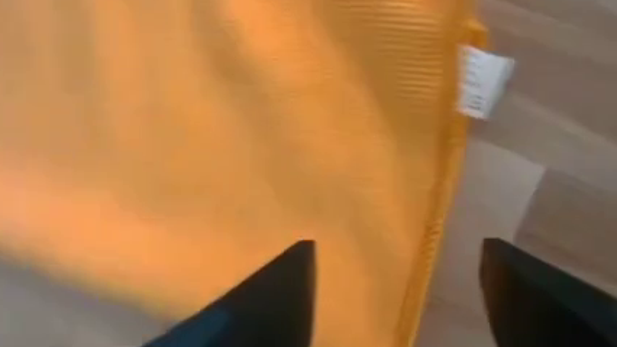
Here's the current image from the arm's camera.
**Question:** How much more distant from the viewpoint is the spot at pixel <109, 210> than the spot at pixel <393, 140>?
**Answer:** Roughly 39 mm farther from the camera.

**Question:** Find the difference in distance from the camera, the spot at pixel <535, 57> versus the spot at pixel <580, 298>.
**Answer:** Just about 76 mm.

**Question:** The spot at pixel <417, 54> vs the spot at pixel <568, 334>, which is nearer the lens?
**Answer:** Looks like the spot at pixel <568, 334>.

